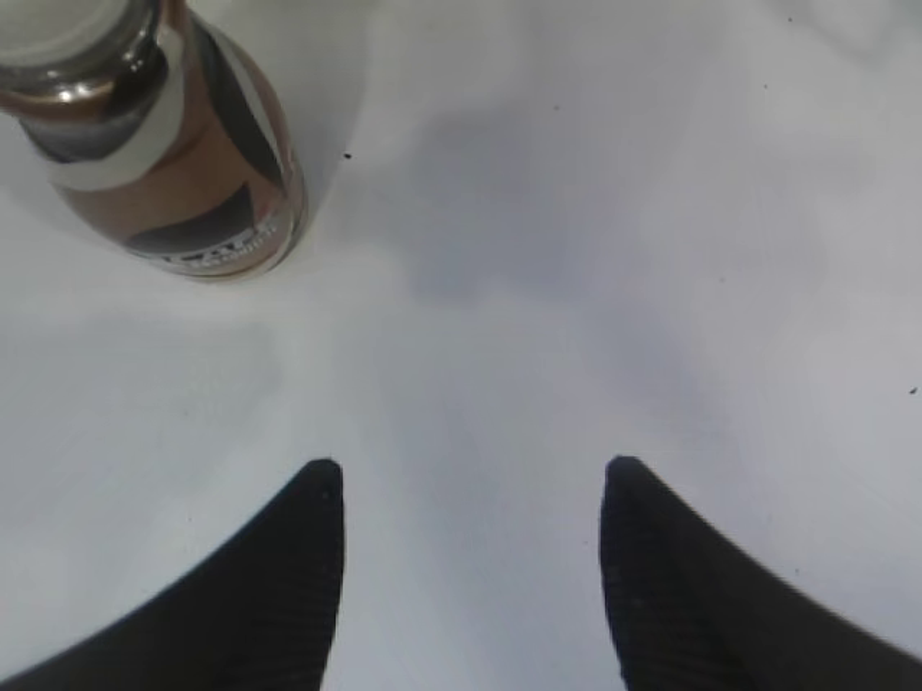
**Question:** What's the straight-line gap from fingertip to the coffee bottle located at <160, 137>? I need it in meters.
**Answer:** About 0.089 meters.

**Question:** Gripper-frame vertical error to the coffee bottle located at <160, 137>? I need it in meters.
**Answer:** 0.057 meters up.

